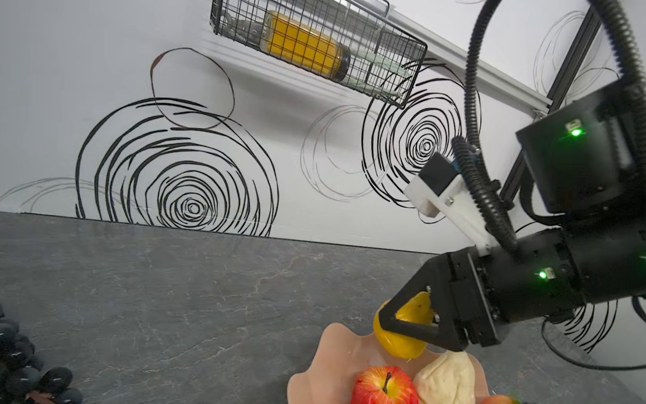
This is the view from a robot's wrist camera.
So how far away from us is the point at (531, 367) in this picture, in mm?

About 489 millimeters from the camera.

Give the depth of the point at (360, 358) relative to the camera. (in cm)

About 36.5 centimeters from the camera.

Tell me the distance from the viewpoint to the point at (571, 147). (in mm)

It's 181 millimeters away.

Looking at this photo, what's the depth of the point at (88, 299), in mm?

The camera is 404 millimeters from the point at (88, 299).

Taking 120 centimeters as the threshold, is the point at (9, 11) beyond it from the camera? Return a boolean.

false

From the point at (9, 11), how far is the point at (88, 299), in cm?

That's roughly 36.2 centimeters.

